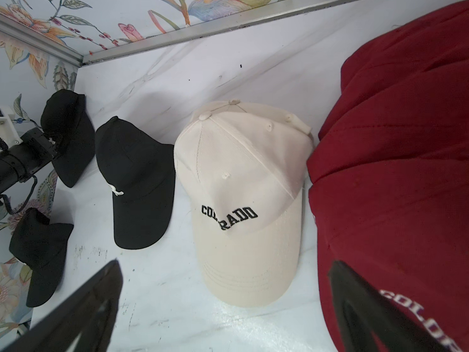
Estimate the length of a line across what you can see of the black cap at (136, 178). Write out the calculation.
Real size: about 20.2 cm
Edge pixels: (133, 125), (140, 248)
Size in the image = sqrt((140 - 133)^2 + (248 - 125)^2) = 123 px
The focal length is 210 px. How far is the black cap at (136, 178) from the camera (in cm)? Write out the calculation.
Distance = focal length * real size / size in the image = 210 * 20.2 / 123 = 34.5 cm
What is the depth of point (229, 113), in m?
0.212
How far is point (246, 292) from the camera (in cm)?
25.6
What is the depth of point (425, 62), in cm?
15.9
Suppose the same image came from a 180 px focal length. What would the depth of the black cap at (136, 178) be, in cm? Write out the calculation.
Distance = focal length * real size / size in the image = 180 * 20.2 / 123 = 29.6 cm
